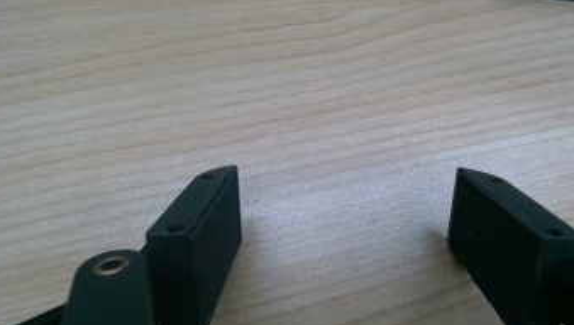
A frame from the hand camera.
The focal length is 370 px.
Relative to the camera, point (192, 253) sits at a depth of 6.6 cm.
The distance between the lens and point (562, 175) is 11.5 cm.
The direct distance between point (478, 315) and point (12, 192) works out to 14.6 cm.
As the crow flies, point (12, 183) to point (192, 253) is 9.4 cm.
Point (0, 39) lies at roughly 16.0 cm from the camera.
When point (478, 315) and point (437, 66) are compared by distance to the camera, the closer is point (478, 315).
